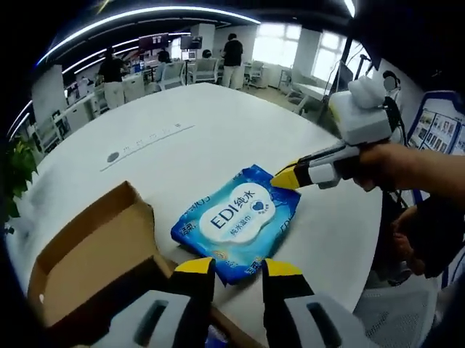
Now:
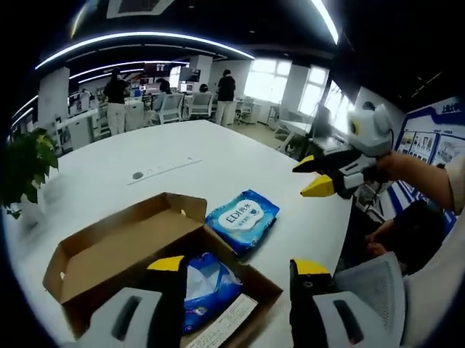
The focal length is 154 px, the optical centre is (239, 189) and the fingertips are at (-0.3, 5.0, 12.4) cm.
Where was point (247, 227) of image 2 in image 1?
[245, 237]
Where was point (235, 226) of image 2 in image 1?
[224, 236]
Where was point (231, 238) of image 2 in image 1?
[218, 258]
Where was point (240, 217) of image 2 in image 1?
[234, 217]
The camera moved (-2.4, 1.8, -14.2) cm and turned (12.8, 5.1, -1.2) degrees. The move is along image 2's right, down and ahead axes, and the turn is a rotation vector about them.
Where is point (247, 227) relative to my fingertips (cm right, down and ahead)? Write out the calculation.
Same point in image 1: (245, 237)
Lens distortion: small
Corrected for the turn = (245, 237) rotated by (-12.8, -5.1, 1.2) degrees = (230, 278)
Parallax in y = 278 - 227 = 51 px
Pixels from centre = 278 - 189 = 89 px
Depth = (focal length * move down - pixels from centre * move ahead) / parallax = (154 * 1.8 - 89 * (-14.2)) / 51 = (277.2 - (-1263.8)) / 51 = 1541 / 51 = 30.2 cm
Right of the camera: about 1.5 cm
Down from the camera: about 7.7 cm
Offset = (right, down, depth) - fingertips = (1.5, 7.7, 30.2) - (-0.3, 5.0, 12.4) = (1.8, 2.7, 17.8) cm
Would closing now pinch that exact spot? no
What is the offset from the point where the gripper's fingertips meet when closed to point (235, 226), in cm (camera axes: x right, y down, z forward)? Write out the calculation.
Same point in image 1: (224, 236)
Lens distortion: small
Corrected for the turn = (224, 236) rotated by (-12.8, -5.1, 1.2) degrees = (206, 278)
Parallax in y = 278 - 226 = 52 px
Pixels from centre = 278 - 189 = 89 px
Depth = (focal length * move down - pixels from centre * move ahead) / parallax = (154 * 1.8 - 89 * (-14.2)) / 52 = (277.2 - (-1263.8)) / 52 = 1541 / 52 = 29.6 cm
Right of the camera: about -0.9 cm
Down from the camera: about 7.4 cm
Offset = (right, down, depth) - fingertips = (-0.9, 7.4, 29.6) - (-0.3, 5.0, 12.4) = (-0.6, 2.4, 17.2) cm
Would closing now pinch that exact spot? no
